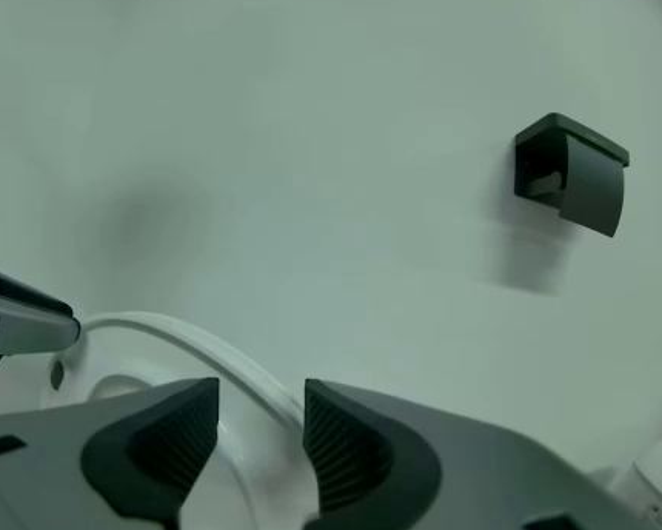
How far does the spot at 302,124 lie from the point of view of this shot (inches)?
13.6 in.

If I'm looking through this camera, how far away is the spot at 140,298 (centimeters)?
38.4 cm.

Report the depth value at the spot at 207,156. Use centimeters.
35.3 cm.

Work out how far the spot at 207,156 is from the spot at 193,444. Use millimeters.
429 mm.

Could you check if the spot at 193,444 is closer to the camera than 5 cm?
No.

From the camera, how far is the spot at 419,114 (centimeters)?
32.9 cm.

